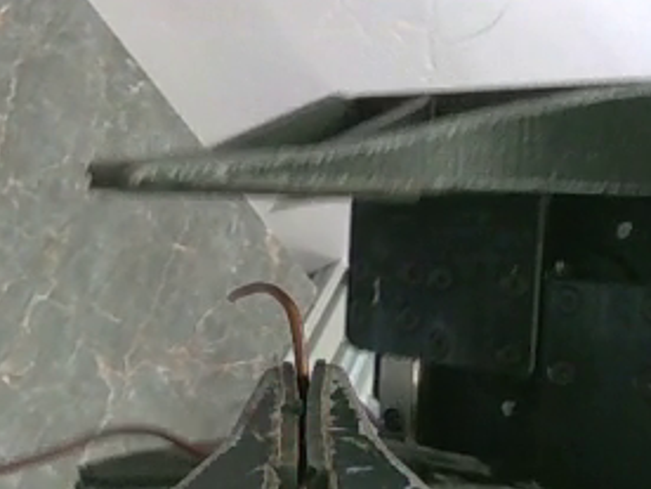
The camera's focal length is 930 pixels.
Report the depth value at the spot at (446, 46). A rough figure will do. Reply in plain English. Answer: The distance between the lens and the spot at (446, 46) is 0.73 m.
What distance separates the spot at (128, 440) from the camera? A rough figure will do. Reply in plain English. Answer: The depth of the spot at (128, 440) is 0.59 m.
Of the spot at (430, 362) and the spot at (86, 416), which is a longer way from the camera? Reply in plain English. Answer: Between the spot at (430, 362) and the spot at (86, 416), the more distant from the lens is the spot at (86, 416).
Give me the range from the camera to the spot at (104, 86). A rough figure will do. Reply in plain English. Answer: From the viewpoint of this photo, the spot at (104, 86) is 0.71 m away.
